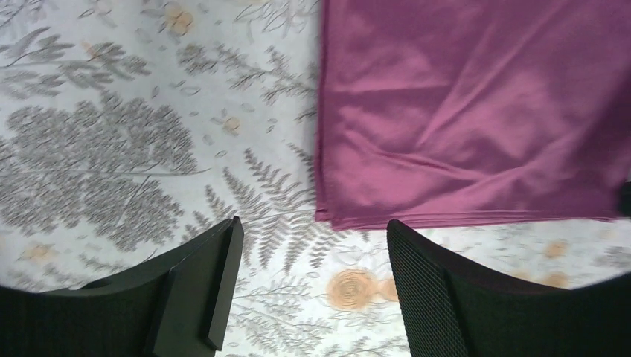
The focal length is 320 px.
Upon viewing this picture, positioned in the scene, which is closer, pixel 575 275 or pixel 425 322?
pixel 425 322

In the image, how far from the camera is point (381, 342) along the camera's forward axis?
0.283 meters

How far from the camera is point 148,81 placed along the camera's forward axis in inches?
7.63

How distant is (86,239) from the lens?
218mm

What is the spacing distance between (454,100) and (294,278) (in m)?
0.176

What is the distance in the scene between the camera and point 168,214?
221 mm

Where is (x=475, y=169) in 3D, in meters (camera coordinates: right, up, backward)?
(0.119, 0.010, -0.238)

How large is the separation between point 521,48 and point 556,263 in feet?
0.631

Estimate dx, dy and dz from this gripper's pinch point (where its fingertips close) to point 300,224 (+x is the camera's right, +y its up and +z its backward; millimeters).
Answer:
(-10, -13, -87)

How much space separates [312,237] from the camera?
0.792 feet

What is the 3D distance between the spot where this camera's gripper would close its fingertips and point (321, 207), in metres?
0.085

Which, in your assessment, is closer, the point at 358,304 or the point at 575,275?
the point at 358,304

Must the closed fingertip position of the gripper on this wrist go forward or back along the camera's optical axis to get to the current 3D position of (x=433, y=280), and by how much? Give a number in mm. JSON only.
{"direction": "back", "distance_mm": 61}

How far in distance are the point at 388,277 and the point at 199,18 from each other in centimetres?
22.9

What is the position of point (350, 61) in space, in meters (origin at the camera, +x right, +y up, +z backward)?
(0.022, 0.078, -0.206)

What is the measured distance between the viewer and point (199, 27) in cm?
18.9

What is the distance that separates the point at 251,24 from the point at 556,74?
21.5 cm

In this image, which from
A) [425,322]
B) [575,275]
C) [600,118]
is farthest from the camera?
[575,275]

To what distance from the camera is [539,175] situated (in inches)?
9.83

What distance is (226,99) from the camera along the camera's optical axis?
0.666 ft

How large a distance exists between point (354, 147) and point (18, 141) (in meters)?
0.211

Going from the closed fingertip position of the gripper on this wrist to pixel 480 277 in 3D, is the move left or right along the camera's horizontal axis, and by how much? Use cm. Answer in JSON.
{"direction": "right", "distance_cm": 4.2}

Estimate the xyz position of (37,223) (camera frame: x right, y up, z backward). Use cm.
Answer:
(-18.5, -2.8, -21.0)

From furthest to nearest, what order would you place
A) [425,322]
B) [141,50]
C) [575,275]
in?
[575,275], [141,50], [425,322]

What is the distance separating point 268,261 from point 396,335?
0.138 metres

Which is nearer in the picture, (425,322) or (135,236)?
(425,322)

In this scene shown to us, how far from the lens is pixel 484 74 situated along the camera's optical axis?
21.8 cm
